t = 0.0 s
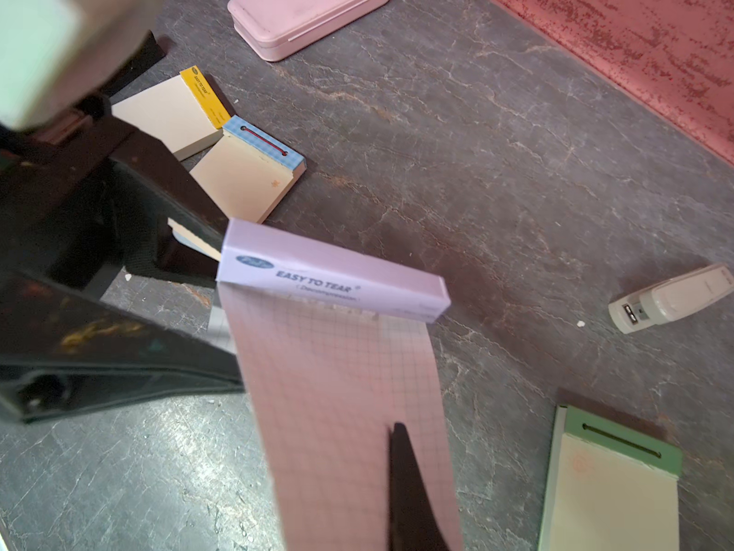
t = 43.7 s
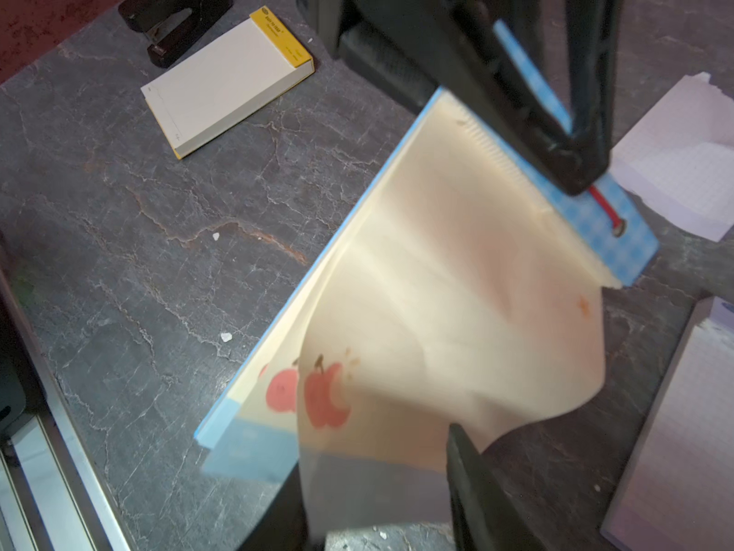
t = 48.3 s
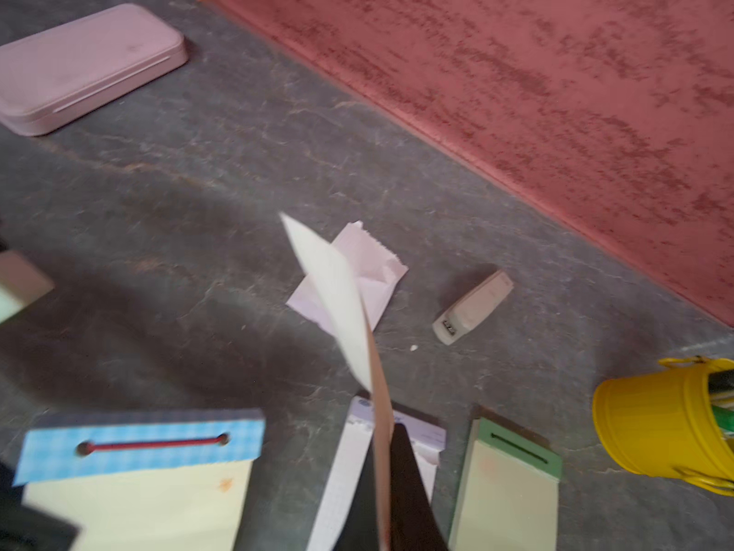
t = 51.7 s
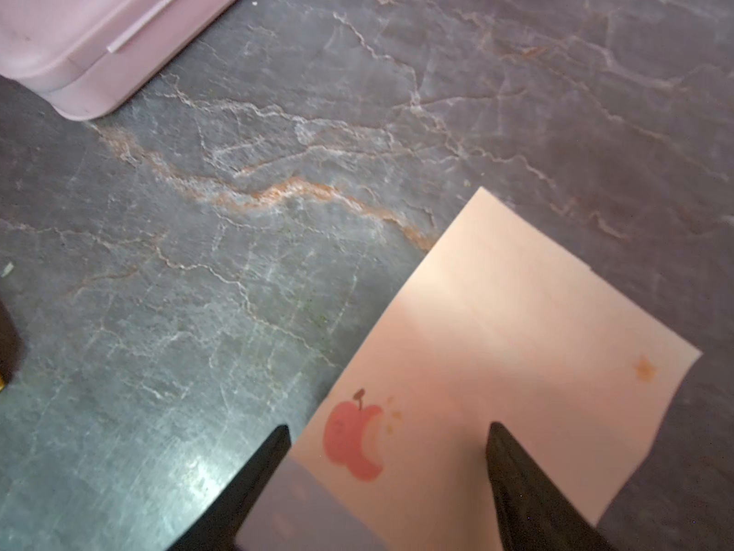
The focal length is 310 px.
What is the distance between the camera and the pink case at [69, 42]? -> 116 mm, roughly.
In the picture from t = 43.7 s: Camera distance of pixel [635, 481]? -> Pixel [635, 481] sits about 166 mm away.
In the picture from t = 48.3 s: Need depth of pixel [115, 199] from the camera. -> It's about 324 mm away.
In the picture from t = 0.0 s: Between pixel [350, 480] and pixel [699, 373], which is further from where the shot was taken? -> Pixel [699, 373] is the farther one.
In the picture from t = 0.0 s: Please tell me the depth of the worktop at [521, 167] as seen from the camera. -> Estimated at 336 mm.
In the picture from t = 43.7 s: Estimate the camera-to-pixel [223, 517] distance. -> The camera is 200 mm from pixel [223, 517].
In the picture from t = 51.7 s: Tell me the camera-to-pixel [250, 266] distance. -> Maybe 122 mm.
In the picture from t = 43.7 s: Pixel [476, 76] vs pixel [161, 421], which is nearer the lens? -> Pixel [476, 76], I think.
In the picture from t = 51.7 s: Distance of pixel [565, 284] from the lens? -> About 106 mm.
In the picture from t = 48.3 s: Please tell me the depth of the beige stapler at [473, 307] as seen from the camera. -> About 311 mm.
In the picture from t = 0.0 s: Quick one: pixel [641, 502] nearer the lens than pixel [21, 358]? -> no
